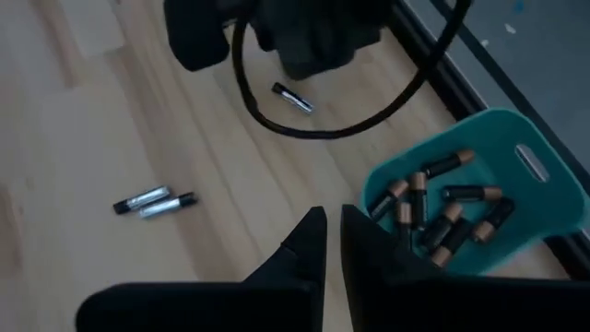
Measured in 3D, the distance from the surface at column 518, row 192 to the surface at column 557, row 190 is 29 millimetres.
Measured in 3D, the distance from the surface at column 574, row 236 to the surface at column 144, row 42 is 425 millimetres.
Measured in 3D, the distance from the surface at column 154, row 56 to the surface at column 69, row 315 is 229 millimetres.
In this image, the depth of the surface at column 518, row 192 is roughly 252 millimetres.
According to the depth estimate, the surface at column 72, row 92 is 270 millimetres from the camera.
